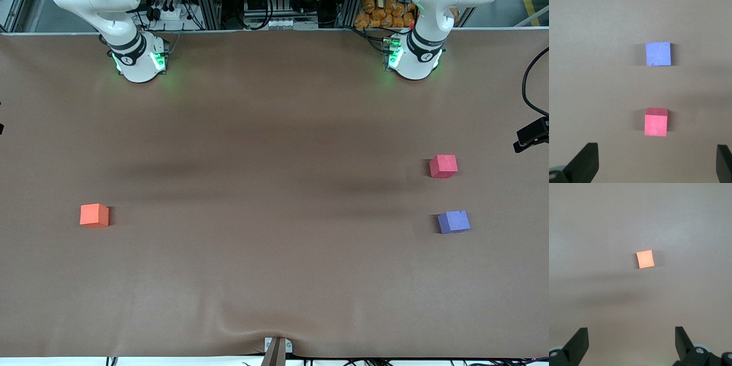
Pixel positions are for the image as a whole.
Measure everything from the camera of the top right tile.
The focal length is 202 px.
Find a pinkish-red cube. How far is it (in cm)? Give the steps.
Pixel: (655, 122)
Opposite edges: (655, 136), (657, 108)
Size in pixels = sqrt((657 - 655)**2 + (136 - 108)**2) = 28 px
Actual size ~ 7.9 cm
Distance = focal length * actual size / size in pixels = 202 * 7.9 / 28 = 57.0 cm
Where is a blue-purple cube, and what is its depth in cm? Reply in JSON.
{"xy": [658, 54], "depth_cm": 50.9}
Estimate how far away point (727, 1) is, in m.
0.55
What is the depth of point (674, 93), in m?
0.59
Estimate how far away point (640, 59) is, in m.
0.57
